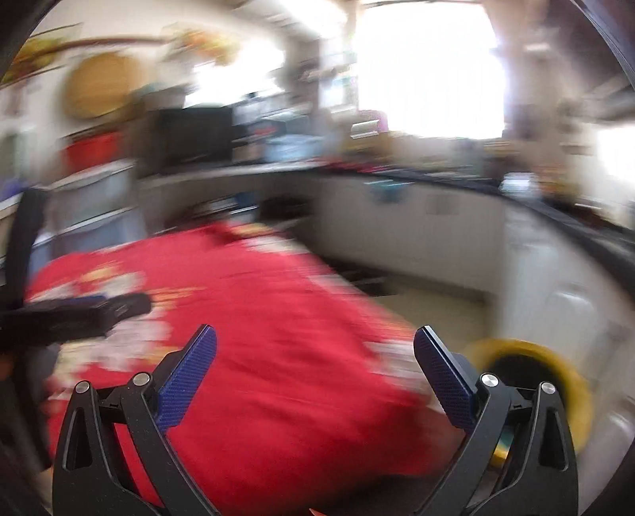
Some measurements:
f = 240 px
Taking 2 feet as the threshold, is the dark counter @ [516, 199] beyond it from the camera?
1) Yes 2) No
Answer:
1
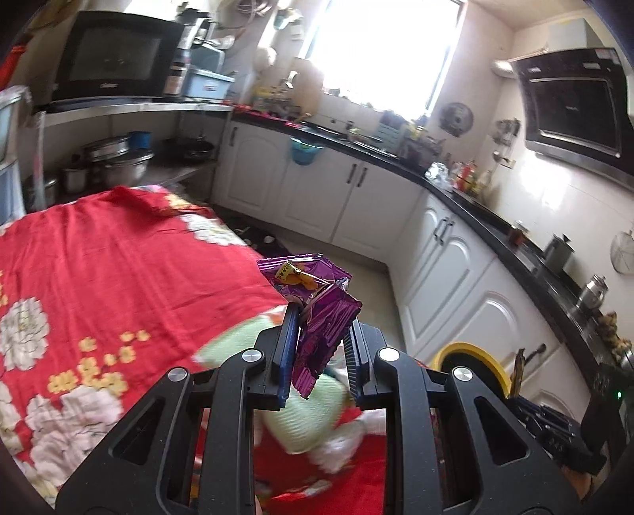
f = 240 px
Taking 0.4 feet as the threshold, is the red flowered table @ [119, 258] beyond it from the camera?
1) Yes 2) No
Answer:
1
